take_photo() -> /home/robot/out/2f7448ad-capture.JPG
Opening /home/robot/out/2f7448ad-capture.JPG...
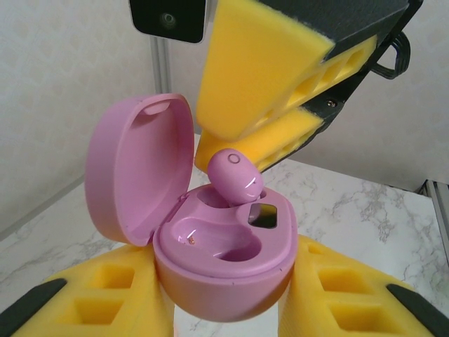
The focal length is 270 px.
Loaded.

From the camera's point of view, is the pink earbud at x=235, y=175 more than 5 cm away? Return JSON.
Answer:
{"answer": true}
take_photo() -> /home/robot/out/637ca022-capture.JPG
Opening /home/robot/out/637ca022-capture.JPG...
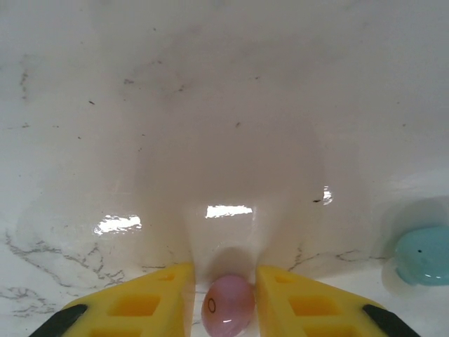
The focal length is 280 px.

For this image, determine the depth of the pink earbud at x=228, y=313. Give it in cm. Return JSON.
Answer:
{"answer_cm": 8.4}
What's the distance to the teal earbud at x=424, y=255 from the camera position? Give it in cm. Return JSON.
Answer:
{"answer_cm": 7.2}
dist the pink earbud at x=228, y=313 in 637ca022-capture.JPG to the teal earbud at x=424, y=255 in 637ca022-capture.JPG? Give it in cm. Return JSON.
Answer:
{"answer_cm": 5.7}
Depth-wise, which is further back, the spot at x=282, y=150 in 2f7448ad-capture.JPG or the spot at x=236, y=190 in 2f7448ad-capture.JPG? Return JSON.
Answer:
{"answer": "spot at x=282, y=150 in 2f7448ad-capture.JPG"}
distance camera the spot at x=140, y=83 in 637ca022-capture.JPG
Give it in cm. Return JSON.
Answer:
{"answer_cm": 6.3}
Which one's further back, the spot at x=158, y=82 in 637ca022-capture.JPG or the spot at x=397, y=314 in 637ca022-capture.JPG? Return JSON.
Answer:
{"answer": "spot at x=397, y=314 in 637ca022-capture.JPG"}
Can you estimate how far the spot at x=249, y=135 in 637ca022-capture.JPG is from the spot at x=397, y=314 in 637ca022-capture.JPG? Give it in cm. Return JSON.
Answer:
{"answer_cm": 8.9}
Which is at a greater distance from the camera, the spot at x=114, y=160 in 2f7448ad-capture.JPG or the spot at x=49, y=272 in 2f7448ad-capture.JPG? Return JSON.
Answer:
{"answer": "spot at x=49, y=272 in 2f7448ad-capture.JPG"}
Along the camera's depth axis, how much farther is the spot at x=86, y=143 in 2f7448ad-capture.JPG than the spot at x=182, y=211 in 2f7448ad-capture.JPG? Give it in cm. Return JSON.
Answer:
{"answer_cm": 53.6}
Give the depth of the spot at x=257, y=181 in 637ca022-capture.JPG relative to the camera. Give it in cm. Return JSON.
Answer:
{"answer_cm": 7.5}
